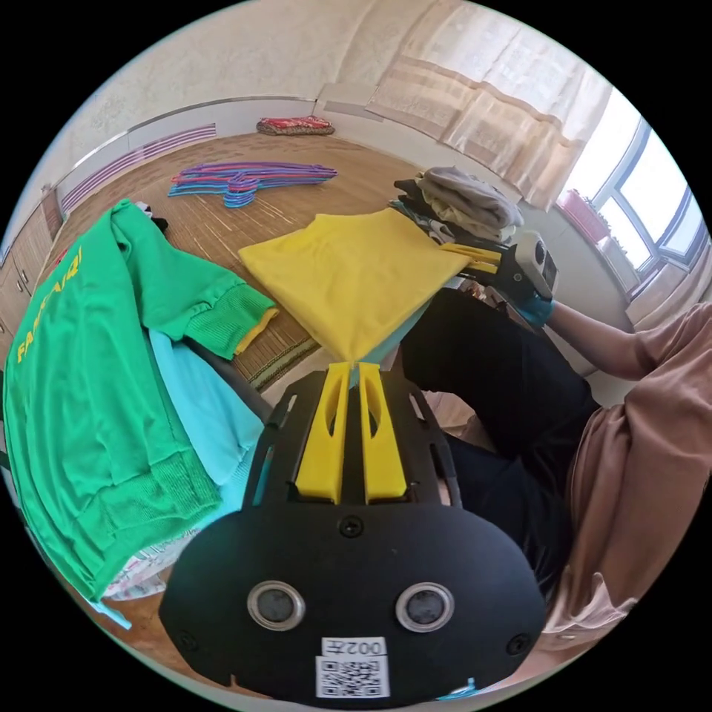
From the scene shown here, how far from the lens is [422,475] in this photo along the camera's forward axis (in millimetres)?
63

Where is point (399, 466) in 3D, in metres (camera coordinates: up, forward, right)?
(-0.036, 0.067, 0.014)

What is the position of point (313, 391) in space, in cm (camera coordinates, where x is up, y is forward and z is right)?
(-1.4, 9.8, -2.2)

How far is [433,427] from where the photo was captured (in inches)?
3.15

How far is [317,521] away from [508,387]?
337mm

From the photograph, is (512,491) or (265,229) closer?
(512,491)

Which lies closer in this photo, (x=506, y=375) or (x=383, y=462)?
(x=383, y=462)

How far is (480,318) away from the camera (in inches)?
12.69

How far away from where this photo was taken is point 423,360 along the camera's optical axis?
16.52 inches

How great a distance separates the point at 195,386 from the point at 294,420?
127 mm

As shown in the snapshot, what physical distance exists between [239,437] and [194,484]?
0.057 m

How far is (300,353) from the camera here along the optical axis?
220 millimetres

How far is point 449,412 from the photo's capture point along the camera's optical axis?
2.969 feet

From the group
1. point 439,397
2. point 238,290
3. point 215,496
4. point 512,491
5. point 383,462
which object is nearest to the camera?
point 383,462

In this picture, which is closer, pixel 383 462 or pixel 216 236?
pixel 383 462

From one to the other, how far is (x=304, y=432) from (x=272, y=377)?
5.51 inches

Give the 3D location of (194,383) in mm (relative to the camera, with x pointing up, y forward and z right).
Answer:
(-18, 144, -140)

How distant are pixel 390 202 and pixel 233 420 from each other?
65.8 centimetres

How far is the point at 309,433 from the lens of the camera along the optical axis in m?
0.078

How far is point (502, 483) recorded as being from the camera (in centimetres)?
16.8

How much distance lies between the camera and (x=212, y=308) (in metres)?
0.185

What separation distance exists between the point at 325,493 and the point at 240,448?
0.385 feet

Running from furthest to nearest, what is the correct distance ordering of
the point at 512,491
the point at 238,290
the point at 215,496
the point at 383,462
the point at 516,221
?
the point at 516,221
the point at 238,290
the point at 512,491
the point at 215,496
the point at 383,462
